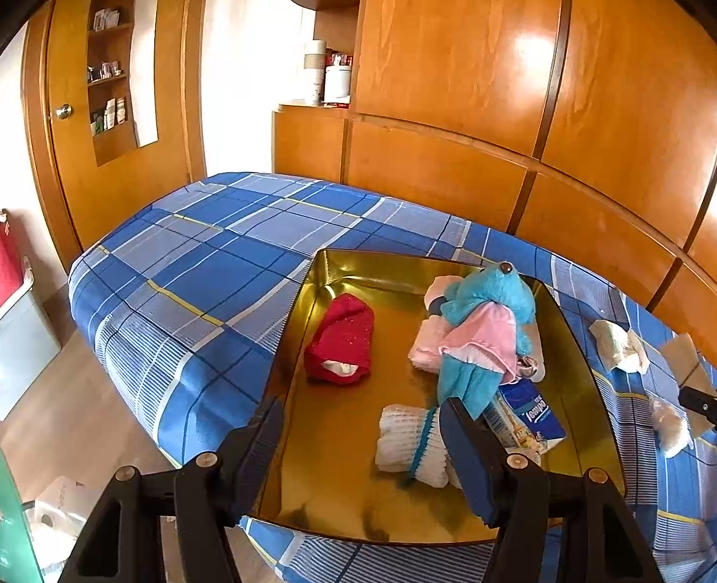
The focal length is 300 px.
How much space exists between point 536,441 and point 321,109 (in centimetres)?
72.5

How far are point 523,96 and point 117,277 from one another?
722mm

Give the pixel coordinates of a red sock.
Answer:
(342, 340)

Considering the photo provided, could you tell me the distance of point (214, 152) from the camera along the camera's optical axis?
1477 mm

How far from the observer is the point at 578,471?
17.4cm

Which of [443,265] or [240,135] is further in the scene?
[240,135]

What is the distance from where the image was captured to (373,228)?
47.9 centimetres

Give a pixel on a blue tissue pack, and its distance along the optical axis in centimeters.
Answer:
[533, 415], 19.3 centimeters

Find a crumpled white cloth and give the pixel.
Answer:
(620,347)

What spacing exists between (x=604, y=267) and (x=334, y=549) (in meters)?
0.64

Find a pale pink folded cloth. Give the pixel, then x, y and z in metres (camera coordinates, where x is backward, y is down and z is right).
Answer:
(424, 345), at (-0.243, 0.045, 0.055)

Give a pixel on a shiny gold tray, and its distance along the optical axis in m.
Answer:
(325, 275), 0.338 m

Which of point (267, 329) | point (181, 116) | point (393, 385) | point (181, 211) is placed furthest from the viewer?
point (181, 116)

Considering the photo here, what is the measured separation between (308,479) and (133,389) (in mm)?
204

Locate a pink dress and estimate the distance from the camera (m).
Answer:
(484, 333), 0.206 m

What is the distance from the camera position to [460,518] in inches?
6.22

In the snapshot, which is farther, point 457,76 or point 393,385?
point 457,76

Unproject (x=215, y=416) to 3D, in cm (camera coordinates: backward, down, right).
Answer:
(-20.2, 9.7, -11.5)

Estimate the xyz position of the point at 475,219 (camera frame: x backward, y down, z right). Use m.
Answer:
(-0.562, -0.149, 0.236)

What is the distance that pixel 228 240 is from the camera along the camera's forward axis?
0.42 metres

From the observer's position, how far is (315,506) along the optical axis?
164 mm

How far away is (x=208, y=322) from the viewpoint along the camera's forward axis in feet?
0.93

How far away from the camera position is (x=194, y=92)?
4.035 feet
